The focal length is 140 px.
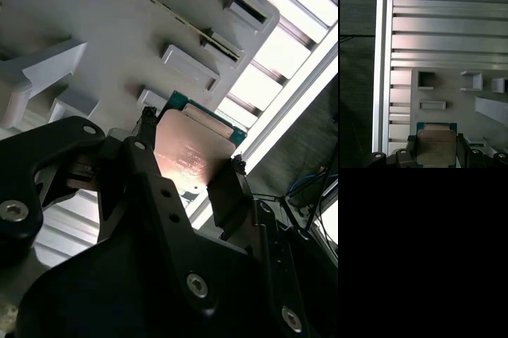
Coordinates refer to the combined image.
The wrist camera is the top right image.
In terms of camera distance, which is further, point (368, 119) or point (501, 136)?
point (368, 119)

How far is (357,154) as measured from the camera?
45.64 inches

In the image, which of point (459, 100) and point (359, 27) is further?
point (359, 27)

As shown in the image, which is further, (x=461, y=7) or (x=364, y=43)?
(x=364, y=43)

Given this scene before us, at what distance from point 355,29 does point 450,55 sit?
3.818 ft

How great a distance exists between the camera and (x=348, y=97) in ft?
3.850

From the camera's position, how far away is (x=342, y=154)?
1162 mm

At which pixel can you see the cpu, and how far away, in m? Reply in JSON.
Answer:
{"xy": [435, 147], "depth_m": 0.147}

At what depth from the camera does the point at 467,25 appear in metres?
0.309

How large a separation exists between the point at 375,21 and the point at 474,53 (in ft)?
3.699

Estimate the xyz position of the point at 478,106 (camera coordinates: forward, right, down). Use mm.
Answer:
(287, 114, 47)

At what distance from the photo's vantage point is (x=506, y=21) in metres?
0.307

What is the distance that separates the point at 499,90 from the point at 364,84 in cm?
111.0

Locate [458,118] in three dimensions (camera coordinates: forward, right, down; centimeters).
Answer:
(30.0, 7.4, 7.4)

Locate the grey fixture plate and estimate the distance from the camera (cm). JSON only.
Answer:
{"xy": [456, 91], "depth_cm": 30.1}

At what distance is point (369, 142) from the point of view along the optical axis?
1.156 metres

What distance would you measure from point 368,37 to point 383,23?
3.225 feet

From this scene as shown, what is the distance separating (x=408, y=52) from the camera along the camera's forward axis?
0.313 metres

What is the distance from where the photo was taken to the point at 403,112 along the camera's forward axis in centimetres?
31.1
